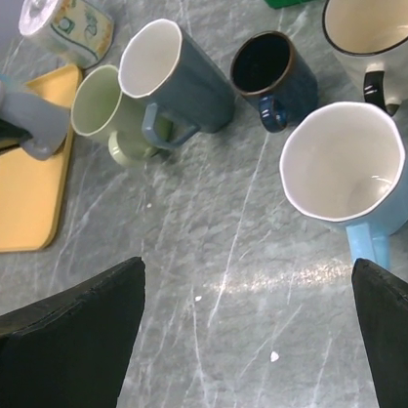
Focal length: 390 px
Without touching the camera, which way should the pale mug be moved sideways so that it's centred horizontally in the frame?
left
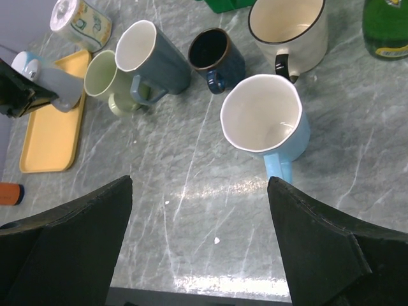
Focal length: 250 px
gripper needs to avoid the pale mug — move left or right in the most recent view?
left
